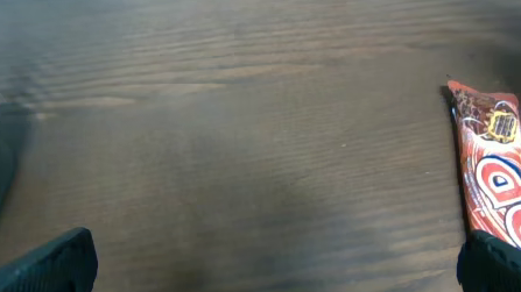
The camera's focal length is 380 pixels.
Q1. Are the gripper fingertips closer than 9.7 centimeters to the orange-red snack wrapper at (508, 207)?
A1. No

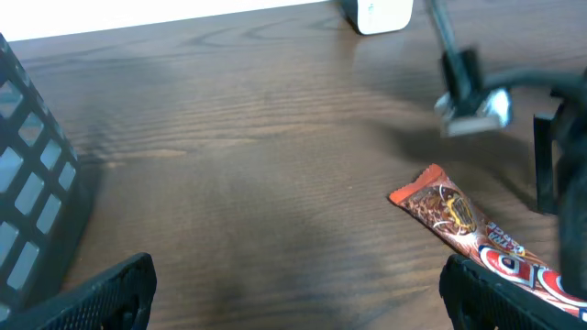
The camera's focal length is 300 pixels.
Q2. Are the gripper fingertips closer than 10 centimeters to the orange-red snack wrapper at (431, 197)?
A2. No

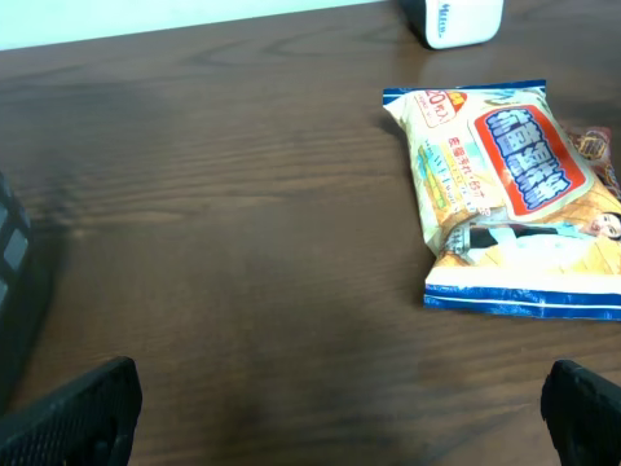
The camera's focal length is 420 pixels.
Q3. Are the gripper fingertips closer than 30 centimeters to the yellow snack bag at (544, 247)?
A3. Yes

